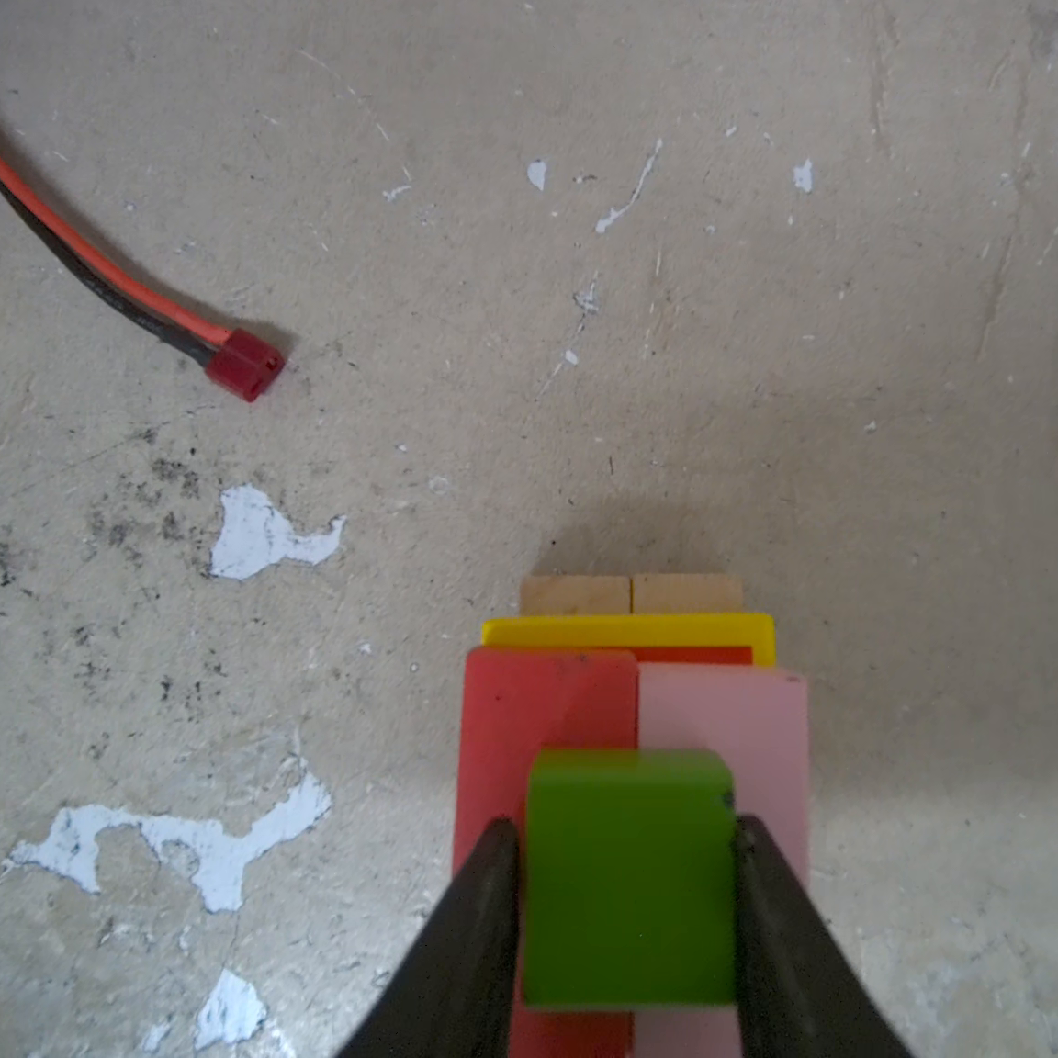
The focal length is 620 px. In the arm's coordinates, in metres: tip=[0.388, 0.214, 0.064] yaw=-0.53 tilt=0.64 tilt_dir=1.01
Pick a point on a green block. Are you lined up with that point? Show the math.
Green block: pixel (624, 815)
Where the gripper would land, going straight down: (613, 857)
Error right in the image ~ 0.001 m
Error up in the image ~ 0.008 m
Image right, in the arm's axes = (cos(yaw), sin(yaw)) = (cos(-0.53), sin(-0.53)) = (0.863, -0.506)
Image up, in the arm's axes = (-sin(yaw), cos(yaw)) = (0.506, 0.863)
Move = error right * image right + error up * image up = 0.001 * (0.863, -0.506) + 0.008 * (0.506, 0.863) = (0.005, 0.006) m
Target = tip + move = (0.388, 0.214) + (0.005, 0.006) = (0.393, 0.220) m
Distance to move = sqrt(0.005**2 + 0.006**2) = 0.008 m
Lined up (within 0.02 m)? 0.008 < 0.02, so yes
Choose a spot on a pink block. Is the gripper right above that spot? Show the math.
Pink block: pixel (735, 711)
Where the gripper would land, going straight down: (613, 857)
Error right in the image ~ 0.021 m
Error up in the image ~ 0.019 m
Image right, in the arm's axes = (cos(yaw), sin(yaw)) = (cos(-0.53), sin(-0.53)) = (0.863, -0.506)
Image up, in the arm's axes = (-sin(yaw), cos(yaw)) = (0.506, 0.863)
Move = error right * image right + error up * image up = 0.021 * (0.863, -0.506) + 0.019 * (0.506, 0.863) = (0.028, 0.006) m
Target = tip + move = (0.388, 0.214) + (0.028, 0.006) = (0.416, 0.220) m
Distance to move = sqrt(0.028**2 + 0.006**2) = 0.029 m
Lined up (within 0.02 m)? 0.029 >= 0.02, so no
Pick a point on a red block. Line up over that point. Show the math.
Red block: pixel (539, 700)
Where the gripper would land, going straight down: (613, 857)
Error right in the image ~ -0.012 m
Error up in the image ~ 0.021 m
Image right, in the arm's axes = (cos(yaw), sin(yaw)) = (cos(-0.53), sin(-0.53)) = (0.863, -0.506)
Image up, in the arm's axes = (-sin(yaw), cos(yaw)) = (0.506, 0.863)
Move = error right * image right + error up * image up = -0.012 * (0.863, -0.506) + 0.021 * (0.506, 0.863) = (0.000, 0.024) m
Target = tip + move = (0.388, 0.214) + (0.000, 0.024) = (0.388, 0.238) m
Distance to move = sqrt(0.000**2 + 0.024**2) = 0.024 m
Lined up before the move (within 0.02 m)? 0.024 >= 0.02, so no
